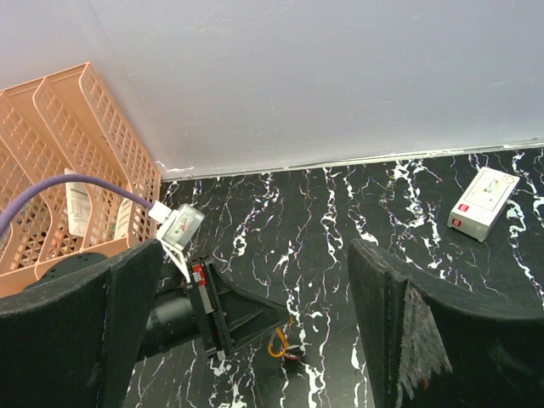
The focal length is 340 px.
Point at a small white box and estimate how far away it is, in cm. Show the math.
Location: (484, 203)
Endpoints: (465, 191), (500, 212)
Span in pixels = sqrt((500 - 465)^2 + (212 - 191)^2) = 41 px
Actual span: about 5.6 cm
Depth = focal length * actual span / span in pixels = 340 * 5.6 / 41 = 46.4 cm
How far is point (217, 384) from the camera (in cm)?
44.1
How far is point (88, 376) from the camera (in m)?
0.085
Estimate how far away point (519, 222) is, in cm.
49.0
